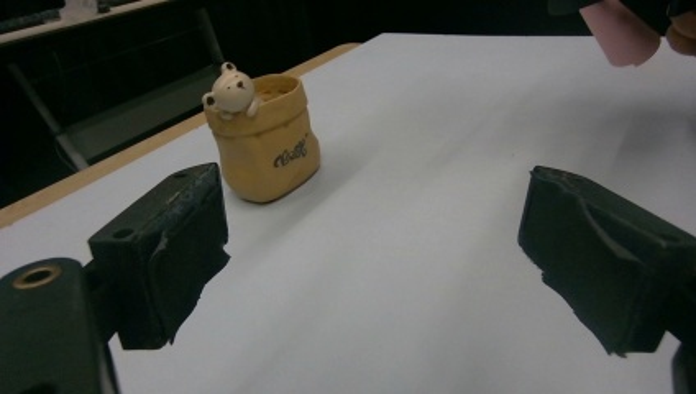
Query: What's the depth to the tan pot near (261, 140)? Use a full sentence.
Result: The photo places the tan pot near (261, 140) at a depth of 10.2 inches.
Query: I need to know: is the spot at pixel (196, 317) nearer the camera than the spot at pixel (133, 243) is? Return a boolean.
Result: false
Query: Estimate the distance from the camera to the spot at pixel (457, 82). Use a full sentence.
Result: The distance from the camera to the spot at pixel (457, 82) is 16.7 inches.
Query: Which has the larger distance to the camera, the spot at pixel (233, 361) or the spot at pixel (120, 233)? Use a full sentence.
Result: Of the spot at pixel (233, 361) and the spot at pixel (120, 233), the one with the larger depth is the spot at pixel (233, 361).
